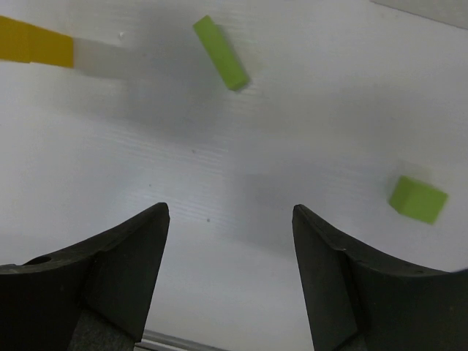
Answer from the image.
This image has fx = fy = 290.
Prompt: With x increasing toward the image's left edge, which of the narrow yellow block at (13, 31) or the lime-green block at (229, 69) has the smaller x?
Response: The lime-green block

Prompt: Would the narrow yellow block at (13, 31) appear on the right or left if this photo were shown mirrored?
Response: Right

